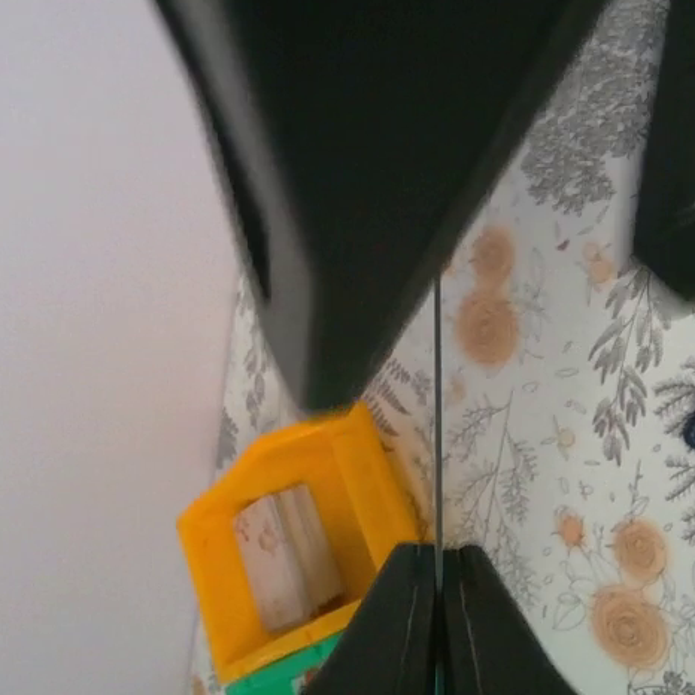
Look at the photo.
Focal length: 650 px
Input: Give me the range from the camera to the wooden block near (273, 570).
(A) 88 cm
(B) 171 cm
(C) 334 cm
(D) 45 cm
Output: (D)
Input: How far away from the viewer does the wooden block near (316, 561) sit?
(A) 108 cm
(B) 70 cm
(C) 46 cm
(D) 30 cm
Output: (C)
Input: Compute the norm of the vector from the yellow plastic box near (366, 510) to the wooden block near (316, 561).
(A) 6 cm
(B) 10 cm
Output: (B)
